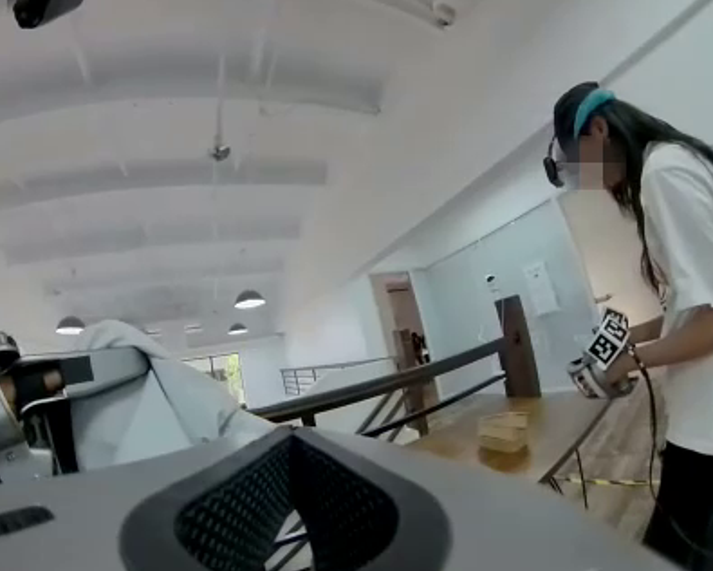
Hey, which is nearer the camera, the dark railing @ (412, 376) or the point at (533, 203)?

the dark railing @ (412, 376)

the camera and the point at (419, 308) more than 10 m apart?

no

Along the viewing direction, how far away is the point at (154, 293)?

5.48 m

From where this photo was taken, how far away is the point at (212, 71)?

1.96 m

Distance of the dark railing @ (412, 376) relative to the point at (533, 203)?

3.35 m

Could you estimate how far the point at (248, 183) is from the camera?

3.60 m

